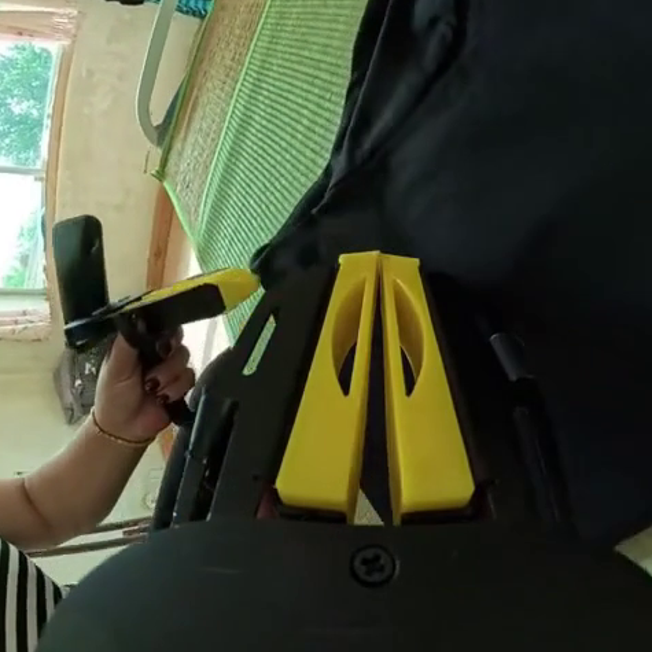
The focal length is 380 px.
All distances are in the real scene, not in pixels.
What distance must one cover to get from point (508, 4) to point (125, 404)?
1.385ft

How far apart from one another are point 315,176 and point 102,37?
2774 millimetres

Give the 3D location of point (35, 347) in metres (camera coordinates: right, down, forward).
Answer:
(-2.754, 0.292, 3.125)

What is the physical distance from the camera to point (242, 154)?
45.2 cm

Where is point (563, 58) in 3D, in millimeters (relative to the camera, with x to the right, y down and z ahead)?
(117, -133, 138)

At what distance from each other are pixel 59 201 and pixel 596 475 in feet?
11.18

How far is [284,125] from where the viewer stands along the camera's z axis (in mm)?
369

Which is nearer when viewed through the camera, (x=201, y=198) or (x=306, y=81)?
(x=306, y=81)

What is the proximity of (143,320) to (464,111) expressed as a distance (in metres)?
0.27

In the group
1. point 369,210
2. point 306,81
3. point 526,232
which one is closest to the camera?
point 526,232

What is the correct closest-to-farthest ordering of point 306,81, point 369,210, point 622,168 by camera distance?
1. point 622,168
2. point 369,210
3. point 306,81

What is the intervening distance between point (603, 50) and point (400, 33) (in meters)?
0.13

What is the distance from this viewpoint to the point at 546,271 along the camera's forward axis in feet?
0.54

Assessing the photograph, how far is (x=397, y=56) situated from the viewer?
0.21m

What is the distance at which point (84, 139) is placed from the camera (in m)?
2.33

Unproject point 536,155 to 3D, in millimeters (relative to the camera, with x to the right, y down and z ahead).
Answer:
(106, -85, 164)

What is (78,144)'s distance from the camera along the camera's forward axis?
233.6cm

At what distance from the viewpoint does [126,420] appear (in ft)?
1.13

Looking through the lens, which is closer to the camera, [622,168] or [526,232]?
[622,168]

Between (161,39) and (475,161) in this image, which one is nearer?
(475,161)

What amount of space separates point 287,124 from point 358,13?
136 millimetres

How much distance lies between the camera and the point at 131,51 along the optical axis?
6.688 ft

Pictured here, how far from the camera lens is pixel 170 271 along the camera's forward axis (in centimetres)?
321.2
